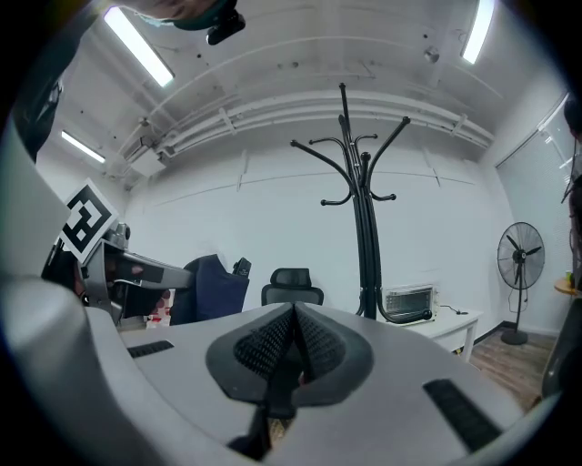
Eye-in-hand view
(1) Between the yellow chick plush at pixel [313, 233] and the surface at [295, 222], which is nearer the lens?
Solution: I can't tell, because I don't see any yellow chick plush.
(2) depth of the surface at [323, 182]
Measure in m.
Solution: 1.47 meters.
(3) Estimate, in the real 3D scene, the distance from the surface at [321, 347] to the surface at [360, 130]. Measure in m.
Solution: 2.36 meters.
(4) How far is the stand at pixel [364, 213] from where the picture was taken (m)?
Solution: 0.34 meters.
